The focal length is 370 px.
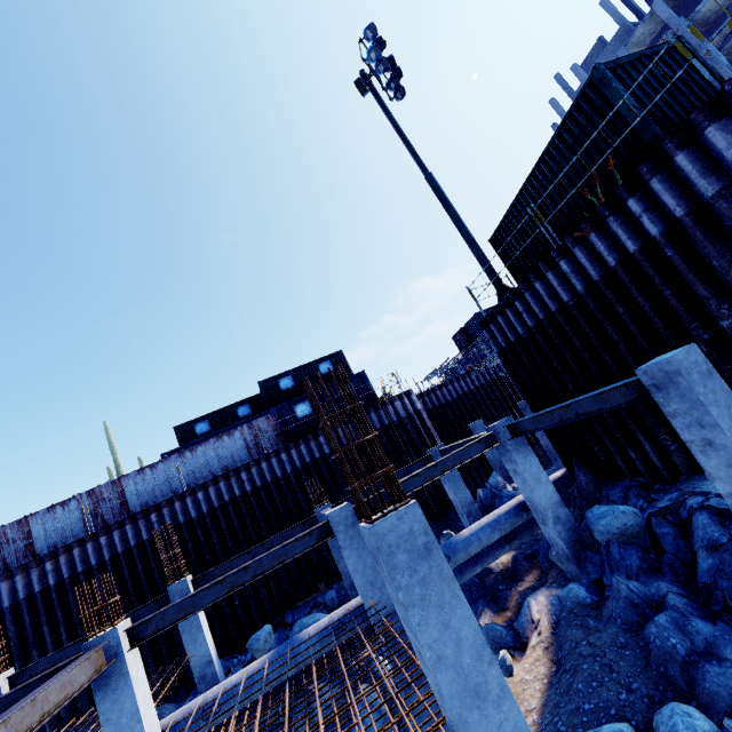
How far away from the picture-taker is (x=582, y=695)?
598 centimetres

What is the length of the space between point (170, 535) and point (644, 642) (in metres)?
12.5

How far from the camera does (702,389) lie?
5230mm

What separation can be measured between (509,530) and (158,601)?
439 inches

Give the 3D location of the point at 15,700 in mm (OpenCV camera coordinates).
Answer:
(-6327, 6038, 6605)

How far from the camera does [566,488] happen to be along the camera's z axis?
11828 mm

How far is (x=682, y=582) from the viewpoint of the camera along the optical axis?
693 cm

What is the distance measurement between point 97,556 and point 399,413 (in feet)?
48.4

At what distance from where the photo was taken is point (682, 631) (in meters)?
5.70

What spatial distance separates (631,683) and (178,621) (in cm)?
808

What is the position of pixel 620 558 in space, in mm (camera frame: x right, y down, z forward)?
(5457, 4132, 7848)

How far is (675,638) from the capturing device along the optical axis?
562 centimetres

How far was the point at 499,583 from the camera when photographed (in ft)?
38.5

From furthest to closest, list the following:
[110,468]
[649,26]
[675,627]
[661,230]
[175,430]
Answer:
[649,26] → [110,468] → [175,430] → [661,230] → [675,627]

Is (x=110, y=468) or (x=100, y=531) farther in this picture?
(x=110, y=468)

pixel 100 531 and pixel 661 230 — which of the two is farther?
pixel 100 531

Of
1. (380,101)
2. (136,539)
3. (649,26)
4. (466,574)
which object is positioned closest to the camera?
(466,574)

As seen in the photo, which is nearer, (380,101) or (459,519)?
(380,101)

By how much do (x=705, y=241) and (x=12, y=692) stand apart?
14.7m

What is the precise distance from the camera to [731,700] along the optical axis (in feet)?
15.6

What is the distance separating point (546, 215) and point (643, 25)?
45.9m

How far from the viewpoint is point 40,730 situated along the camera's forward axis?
13.2 metres

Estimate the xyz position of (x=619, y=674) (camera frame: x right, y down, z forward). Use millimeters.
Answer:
(4064, 4945, 5871)
